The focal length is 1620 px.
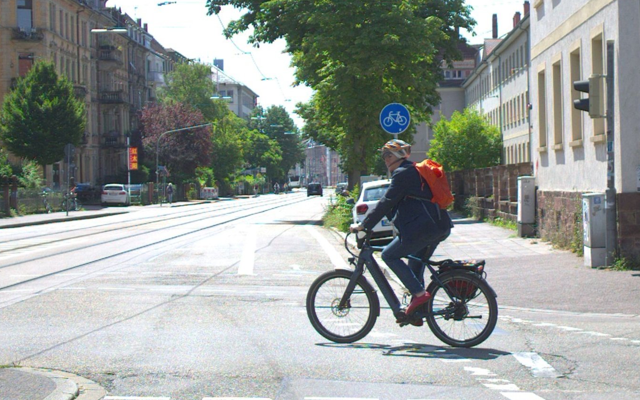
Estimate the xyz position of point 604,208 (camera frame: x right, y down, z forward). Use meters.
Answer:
(4.18, 0.12, 23.73)

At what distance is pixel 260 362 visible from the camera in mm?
13300

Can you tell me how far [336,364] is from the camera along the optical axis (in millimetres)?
13425

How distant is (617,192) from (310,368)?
12.8 meters

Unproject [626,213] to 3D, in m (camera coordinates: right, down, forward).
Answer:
(4.42, 0.19, 23.26)

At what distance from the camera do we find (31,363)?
42.8 ft

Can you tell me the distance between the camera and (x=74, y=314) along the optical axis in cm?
1834

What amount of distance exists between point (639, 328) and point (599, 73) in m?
10.7

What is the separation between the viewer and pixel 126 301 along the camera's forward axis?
19900 mm

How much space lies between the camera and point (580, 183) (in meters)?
29.6

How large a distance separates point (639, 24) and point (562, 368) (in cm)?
1087

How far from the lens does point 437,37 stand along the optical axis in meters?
58.4

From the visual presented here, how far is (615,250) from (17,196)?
53.0 m

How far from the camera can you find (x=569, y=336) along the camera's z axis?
1559 centimetres

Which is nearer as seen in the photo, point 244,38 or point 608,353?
point 608,353

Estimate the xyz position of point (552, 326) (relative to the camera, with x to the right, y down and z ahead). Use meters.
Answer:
(2.43, 1.31, 16.92)

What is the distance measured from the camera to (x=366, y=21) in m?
51.5

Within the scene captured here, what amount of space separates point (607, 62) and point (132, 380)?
50.1 feet

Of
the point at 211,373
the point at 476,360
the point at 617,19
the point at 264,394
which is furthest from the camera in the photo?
the point at 617,19

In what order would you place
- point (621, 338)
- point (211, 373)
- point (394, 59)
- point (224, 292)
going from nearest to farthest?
1. point (211, 373)
2. point (621, 338)
3. point (224, 292)
4. point (394, 59)

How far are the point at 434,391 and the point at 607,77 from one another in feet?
40.7

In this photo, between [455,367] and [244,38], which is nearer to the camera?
[455,367]

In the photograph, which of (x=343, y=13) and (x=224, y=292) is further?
(x=343, y=13)
